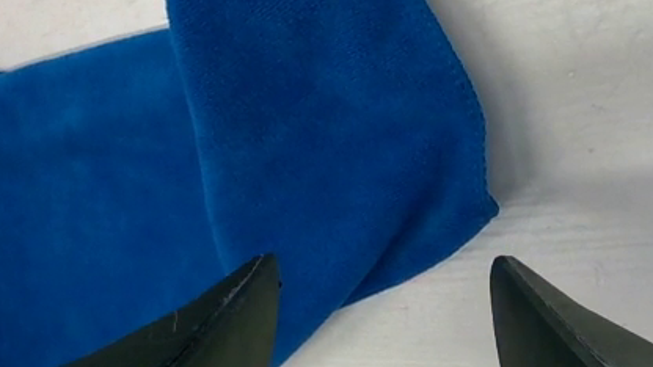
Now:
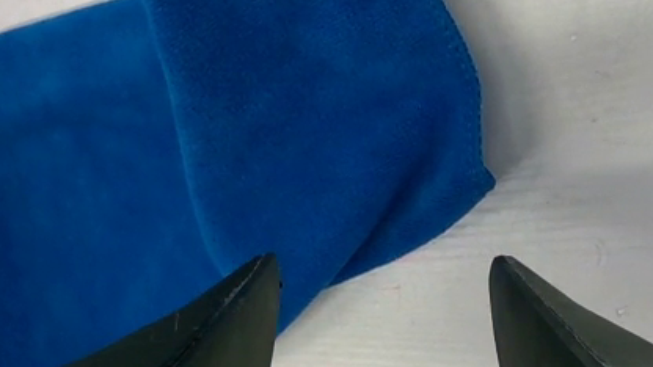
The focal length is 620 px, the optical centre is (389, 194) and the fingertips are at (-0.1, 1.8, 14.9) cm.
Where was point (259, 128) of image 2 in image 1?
[276, 158]
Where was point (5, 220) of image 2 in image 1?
[20, 244]
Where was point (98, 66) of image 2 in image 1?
[120, 98]
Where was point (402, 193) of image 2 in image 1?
[411, 220]
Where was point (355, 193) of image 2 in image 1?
[367, 219]
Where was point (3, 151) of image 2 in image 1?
[23, 178]
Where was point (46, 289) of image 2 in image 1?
[59, 311]
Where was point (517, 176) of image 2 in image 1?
[519, 202]
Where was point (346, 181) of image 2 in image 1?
[358, 208]
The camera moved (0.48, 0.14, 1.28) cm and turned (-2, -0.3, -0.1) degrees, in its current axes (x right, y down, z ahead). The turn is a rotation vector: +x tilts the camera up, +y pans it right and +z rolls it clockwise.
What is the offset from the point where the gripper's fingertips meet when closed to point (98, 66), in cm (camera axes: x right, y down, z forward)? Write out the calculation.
Same point in image 1: (120, 98)
Lens distortion: small, but the parallax is too slight for a reliable depth
Depth ~ 25.5 cm
Right of the camera = (x - centre x) * depth / focal length = (98 - 389) * 25.5 / 620 = -12.0 cm
Down from the camera = (y - centre y) * depth / focal length = (66 - 194) * 25.5 / 620 = -5.3 cm
Offset = (right, down, depth) - fingertips = (-12.0, -5.3, 25.5) - (-0.1, 1.8, 14.9) = (-11.9, -7.1, 10.6) cm
Between the fingers? no
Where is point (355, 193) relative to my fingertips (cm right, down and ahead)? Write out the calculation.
Same point in image 1: (367, 219)
Lens distortion: small
Corrected for the turn = (367, 219) rotated by (2, 0.3, 0.1) degrees = (370, 197)
Disparity in x = 370 - 355 = 15 px
Pixels from centre = 370 - 389 = -19 px
Depth = (focal length * move right - pixels from centre * move ahead) / disparity = (620 * 0.48 - (-19) * 1.28) / 15 = (297.6 - (-24.32)) / 15 = 321.92 / 15 = 21.5 cm
Right of the camera = (x - centre x) * depth / focal length = (355 - 389) * 21.5 / 620 = -1.2 cm
Down from the camera = (y - centre y) * depth / focal length = (193 - 194) * 21.5 / 620 = 0.0 cm
Offset = (right, down, depth) - fingertips = (-1.2, 0.0, 21.5) - (-0.1, 1.8, 14.9) = (-1.1, -1.8, 6.6) cm
Between the fingers? no
